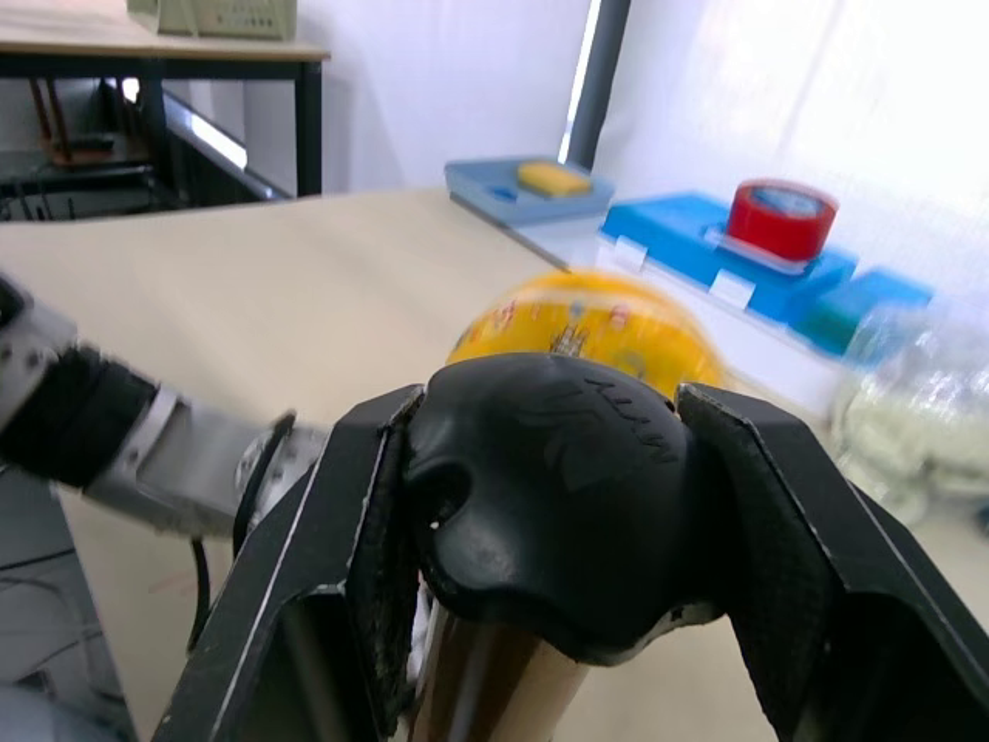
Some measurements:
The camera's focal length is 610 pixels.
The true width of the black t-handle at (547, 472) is 38 mm.
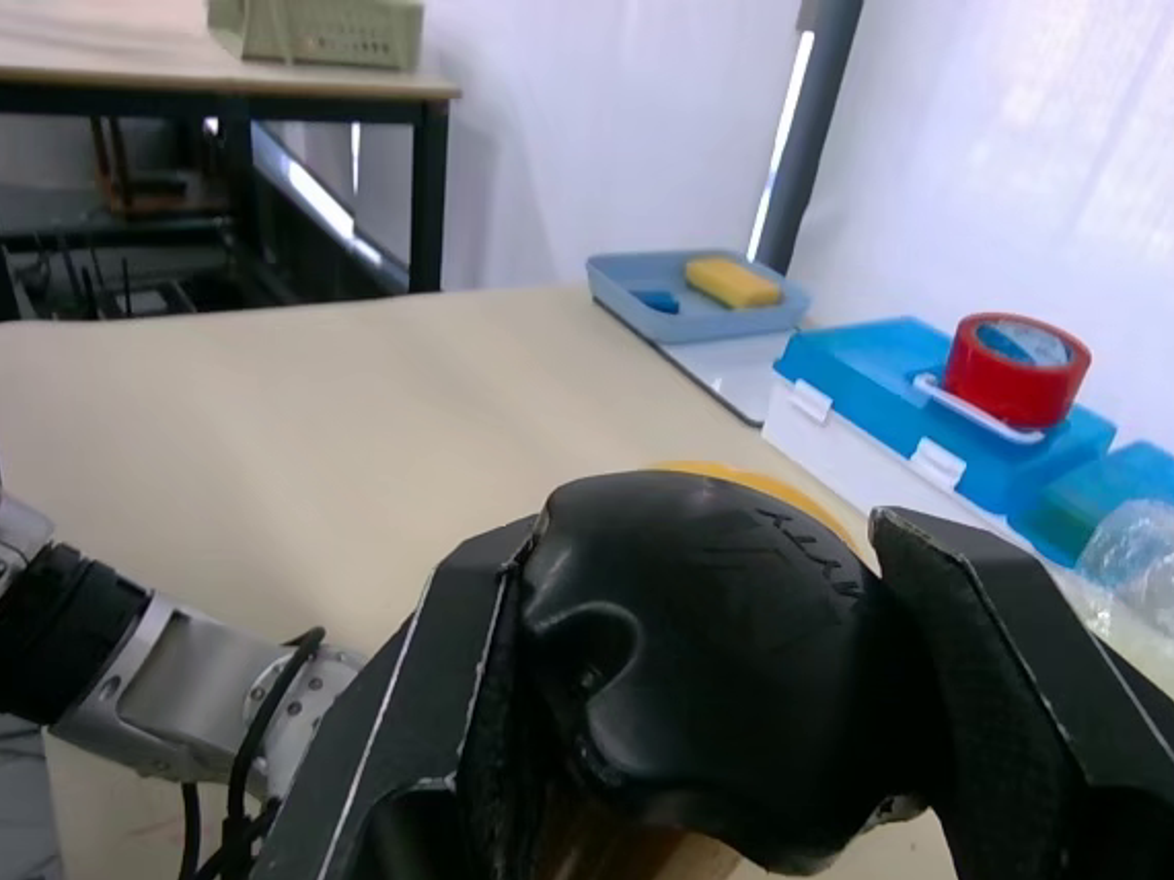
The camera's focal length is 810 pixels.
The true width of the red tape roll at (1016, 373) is 89 mm.
